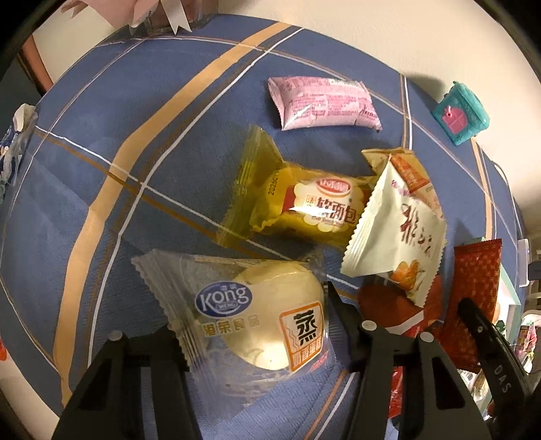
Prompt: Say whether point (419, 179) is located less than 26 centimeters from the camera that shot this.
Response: Yes.

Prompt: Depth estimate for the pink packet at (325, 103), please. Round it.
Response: 14 centimeters.

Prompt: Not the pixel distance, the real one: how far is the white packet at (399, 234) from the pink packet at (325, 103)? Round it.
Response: 12 centimeters.

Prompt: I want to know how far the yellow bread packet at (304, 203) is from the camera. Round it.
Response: 10 centimeters.

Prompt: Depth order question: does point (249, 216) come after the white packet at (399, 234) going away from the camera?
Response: Yes.

